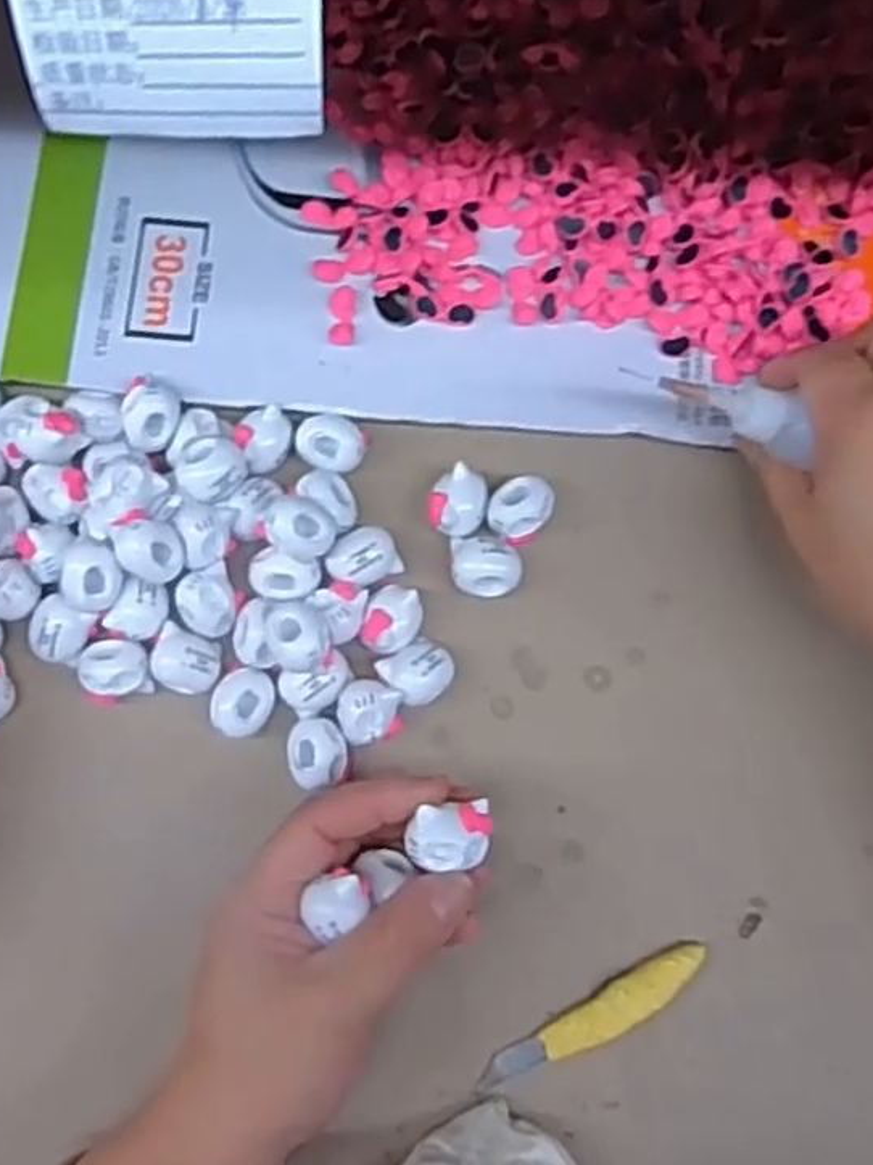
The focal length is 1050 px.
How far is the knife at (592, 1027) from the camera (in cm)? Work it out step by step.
Opposite edges: (476, 1091), (707, 953)
Physical span parallel to the image plane ≈ 9.3 cm
Apparent span = sqrt((707 - 476)^2 + (1091 - 953)^2) = 269 px
Distance = focal length * physical span / apparent span = 1050 * 9.3 / 269 = 36.3 cm
